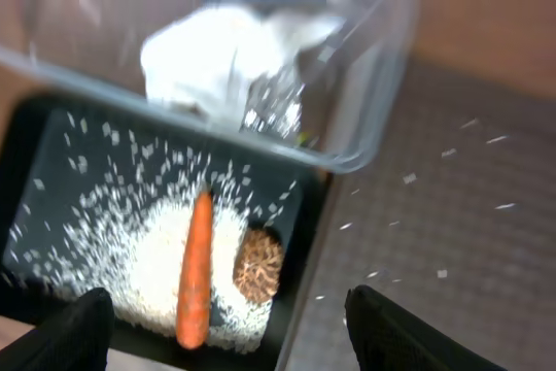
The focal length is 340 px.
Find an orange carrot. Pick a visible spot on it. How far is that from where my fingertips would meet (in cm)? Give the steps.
Where the fingertips would meet: at (227, 304), depth ≈ 9.5 cm
Orange carrot: at (194, 269), depth ≈ 29.1 cm
Forward = object depth - fingertip depth = 29.1 - 9.5 = 19.6 cm
Right of the fingertips ≈ -3.1 cm
Down from the fingertips ≈ 3.9 cm
Straight-line distance = √(forward² + right² + down²) = √(19.6² + (-3.1)² + 3.9²) = 20.2 cm
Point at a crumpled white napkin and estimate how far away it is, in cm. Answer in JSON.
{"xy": [206, 52], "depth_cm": 28.7}
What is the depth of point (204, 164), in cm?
31.2
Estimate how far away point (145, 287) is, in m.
0.306
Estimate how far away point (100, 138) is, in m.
0.310
